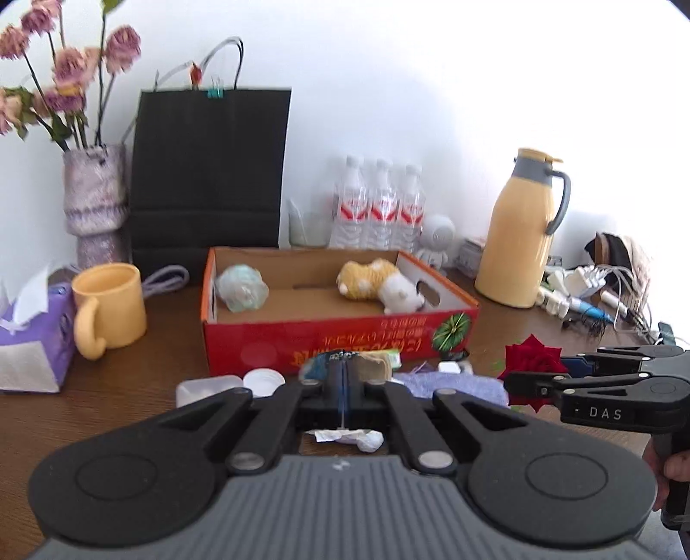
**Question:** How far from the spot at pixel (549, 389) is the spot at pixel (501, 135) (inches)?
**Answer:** Best guess: 28.1 in.

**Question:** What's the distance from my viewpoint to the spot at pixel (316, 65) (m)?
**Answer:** The camera is 0.508 m from the spot at pixel (316, 65).

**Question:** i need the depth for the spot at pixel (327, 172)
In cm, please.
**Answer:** Its depth is about 60.8 cm.

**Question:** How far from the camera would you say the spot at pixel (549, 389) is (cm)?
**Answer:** Depth: 18.1 cm.

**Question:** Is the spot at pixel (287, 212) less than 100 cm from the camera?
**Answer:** yes

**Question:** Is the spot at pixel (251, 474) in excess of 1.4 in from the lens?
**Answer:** yes

